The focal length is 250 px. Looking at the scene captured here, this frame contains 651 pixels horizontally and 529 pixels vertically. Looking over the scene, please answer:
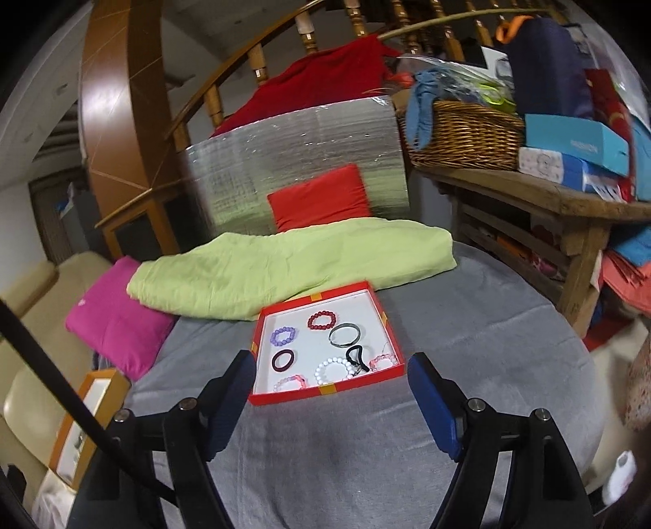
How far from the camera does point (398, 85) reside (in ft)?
2.012

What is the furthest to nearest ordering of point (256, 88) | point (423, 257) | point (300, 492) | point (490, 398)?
point (256, 88), point (423, 257), point (490, 398), point (300, 492)

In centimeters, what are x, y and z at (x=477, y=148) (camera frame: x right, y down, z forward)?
(43.9, -41.1, 56.5)

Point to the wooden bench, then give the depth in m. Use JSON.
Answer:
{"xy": [529, 199], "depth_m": 0.379}

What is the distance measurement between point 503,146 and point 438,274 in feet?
1.525

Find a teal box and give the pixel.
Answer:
[577, 142]

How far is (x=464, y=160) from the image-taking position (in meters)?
0.604

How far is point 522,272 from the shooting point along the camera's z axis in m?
0.726

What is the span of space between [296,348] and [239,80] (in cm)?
127.6

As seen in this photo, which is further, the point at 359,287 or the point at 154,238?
the point at 154,238

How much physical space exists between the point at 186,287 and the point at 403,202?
0.942 metres

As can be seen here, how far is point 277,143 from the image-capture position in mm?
935

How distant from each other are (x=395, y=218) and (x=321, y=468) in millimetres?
1053

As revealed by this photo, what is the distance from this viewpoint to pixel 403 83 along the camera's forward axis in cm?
59.4

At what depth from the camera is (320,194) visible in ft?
3.275

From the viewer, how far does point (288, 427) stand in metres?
0.336

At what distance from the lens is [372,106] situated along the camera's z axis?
2.732 ft

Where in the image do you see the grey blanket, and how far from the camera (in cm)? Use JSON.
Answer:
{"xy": [346, 455], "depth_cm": 28.1}

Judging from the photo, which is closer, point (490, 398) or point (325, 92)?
point (490, 398)

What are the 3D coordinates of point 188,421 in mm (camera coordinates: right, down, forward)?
(-47, 45, 64)

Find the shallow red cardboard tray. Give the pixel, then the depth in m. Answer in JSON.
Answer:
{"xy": [327, 389], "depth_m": 0.370}
